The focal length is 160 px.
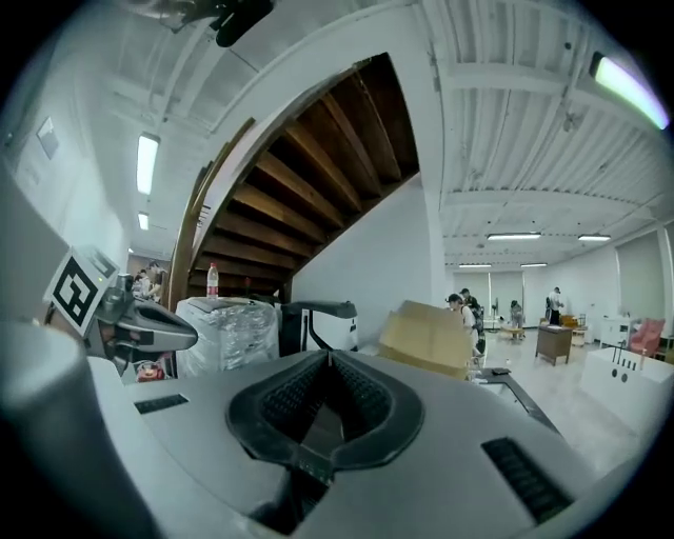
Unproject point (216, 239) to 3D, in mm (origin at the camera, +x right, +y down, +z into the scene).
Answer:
(-1027, -260, 1186)

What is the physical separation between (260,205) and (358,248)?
1.067 m

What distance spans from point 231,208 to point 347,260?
4.057 feet

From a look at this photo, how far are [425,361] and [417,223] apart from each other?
4.198ft

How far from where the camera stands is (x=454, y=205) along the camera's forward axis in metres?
1.763

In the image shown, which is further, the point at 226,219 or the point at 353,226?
the point at 353,226

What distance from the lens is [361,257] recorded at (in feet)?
5.584

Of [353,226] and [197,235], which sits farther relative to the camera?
[353,226]

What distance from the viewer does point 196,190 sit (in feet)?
3.700

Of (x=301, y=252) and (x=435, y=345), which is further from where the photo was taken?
(x=301, y=252)

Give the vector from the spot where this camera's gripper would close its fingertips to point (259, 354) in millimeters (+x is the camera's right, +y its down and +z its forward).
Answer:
(-426, 437, 698)

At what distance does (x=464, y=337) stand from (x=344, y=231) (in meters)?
1.504

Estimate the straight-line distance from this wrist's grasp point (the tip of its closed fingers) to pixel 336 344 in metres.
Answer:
1.252

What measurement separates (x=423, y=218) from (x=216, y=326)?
73.97 inches

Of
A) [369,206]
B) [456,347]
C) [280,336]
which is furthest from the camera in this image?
[369,206]

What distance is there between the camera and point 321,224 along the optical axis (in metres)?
1.697

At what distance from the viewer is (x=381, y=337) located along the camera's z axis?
0.938m

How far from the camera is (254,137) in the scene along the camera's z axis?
2.960 ft

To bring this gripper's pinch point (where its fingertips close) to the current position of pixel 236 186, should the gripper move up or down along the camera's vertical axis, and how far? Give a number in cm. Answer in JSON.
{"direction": "up", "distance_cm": 57.2}

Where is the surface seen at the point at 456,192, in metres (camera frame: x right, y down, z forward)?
(1.663, -1.058, 1.737)

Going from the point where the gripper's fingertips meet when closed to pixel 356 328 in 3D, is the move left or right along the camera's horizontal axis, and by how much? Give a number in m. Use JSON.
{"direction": "right", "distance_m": 0.215}

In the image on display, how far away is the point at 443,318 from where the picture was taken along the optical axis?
1192mm

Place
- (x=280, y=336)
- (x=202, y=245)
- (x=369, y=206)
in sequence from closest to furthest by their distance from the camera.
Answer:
(x=202, y=245), (x=280, y=336), (x=369, y=206)

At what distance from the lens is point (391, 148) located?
43.36 inches

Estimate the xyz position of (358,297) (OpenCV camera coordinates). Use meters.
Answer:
(0.255, 0.301, 1.678)

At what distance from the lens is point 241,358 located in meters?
0.698

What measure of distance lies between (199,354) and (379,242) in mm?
1704
